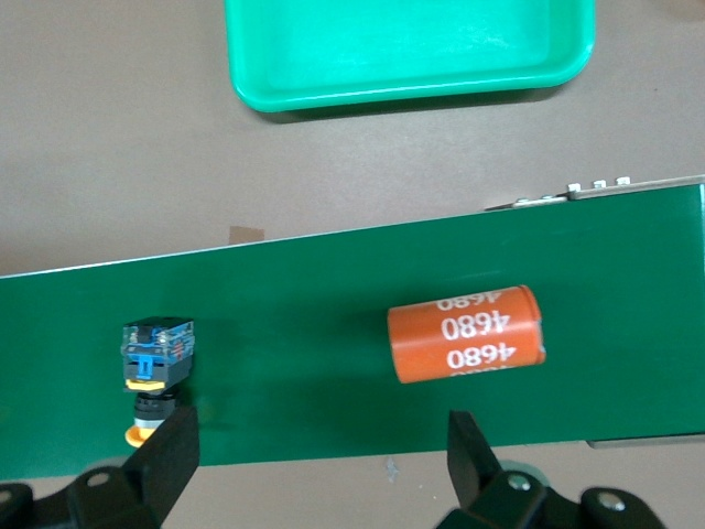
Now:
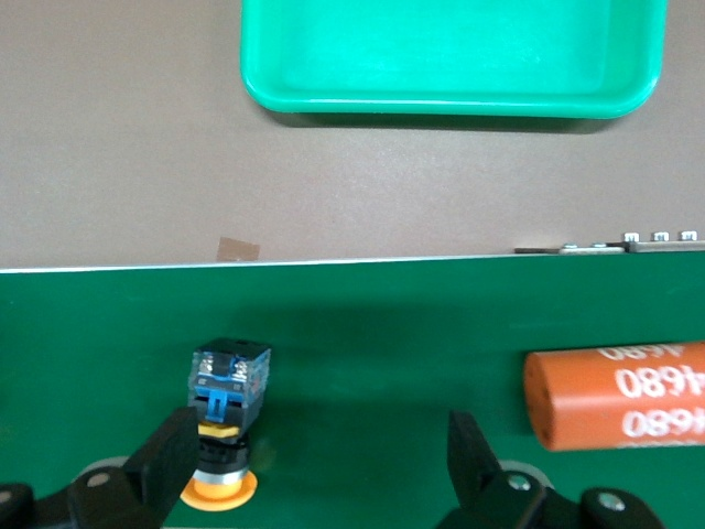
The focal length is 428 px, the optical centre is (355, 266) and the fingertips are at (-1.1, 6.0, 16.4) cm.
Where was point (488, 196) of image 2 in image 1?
[457, 166]
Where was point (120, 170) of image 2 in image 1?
[138, 177]
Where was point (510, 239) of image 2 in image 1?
[480, 201]
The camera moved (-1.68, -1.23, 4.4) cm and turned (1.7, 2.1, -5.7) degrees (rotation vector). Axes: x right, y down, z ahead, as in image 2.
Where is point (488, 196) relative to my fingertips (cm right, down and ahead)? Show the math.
Same point in image 1: (457, 166)
Lens distortion: small
With the camera's turn undone = (457, 166) rotated by (-1.7, -2.1, 5.7) degrees = (449, 190)
Disparity in x = 449 - 488 = -39 px
Pixels from centre = 449 - 355 = 94 px
Depth = (focal length × move right - pixels from centre × move ahead) / disparity = (428 × (-1.68) - 94 × 4.4) / (-39) = (-719.04 - 413.6) / (-39) = -1132.64 / (-39) = 29.0 cm
Right of the camera = (x - centre x) × depth / focal length = (488 - 355) × 29.0 / 428 = 9.0 cm
Down from the camera = (y - centre y) × depth / focal length = (196 - 266) × 29.0 / 428 = -4.7 cm
From the fingertips = (right, down, depth) - fingertips = (9.0, -4.7, 29.0) - (-1.1, 6.0, 16.4) = (10.1, -10.7, 12.6) cm
If I closed now, would that point be between the fingertips? no
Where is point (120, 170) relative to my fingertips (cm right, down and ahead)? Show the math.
Same point in image 1: (138, 177)
Lens distortion: small, but there's too little parallax to triangulate reliably
Depth ≈ 30.3 cm
Right of the camera ≈ -16.8 cm
Down from the camera ≈ -6.9 cm
From the fingertips = (right, down, depth) - fingertips = (-16.8, -6.9, 30.3) - (-1.1, 6.0, 16.4) = (-15.7, -12.9, 13.9) cm
If I closed now, would that point be between the fingertips? no
